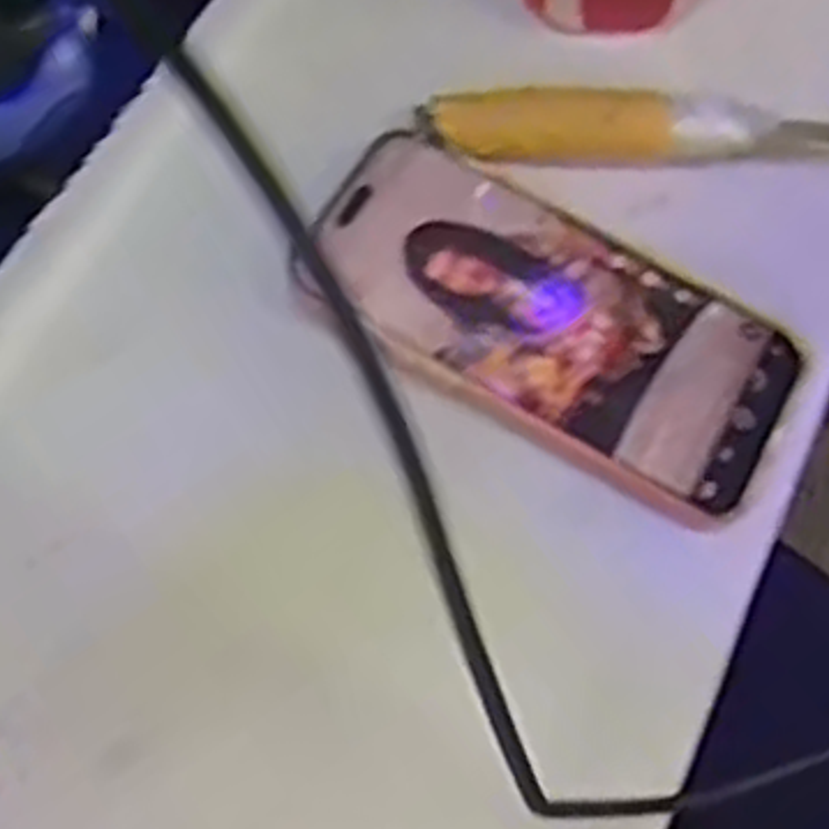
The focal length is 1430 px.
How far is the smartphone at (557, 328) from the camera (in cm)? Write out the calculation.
Opposite edges: (325, 206), (767, 445)
Actual size parallel to the image plane ≈ 16.4 cm
Size in pixels = √((767 − 325)² + (445 − 206)²) = 502 px
Distance = focal length × actual size / size in pixels = 1430 × 16.4 / 502 = 46.7 cm
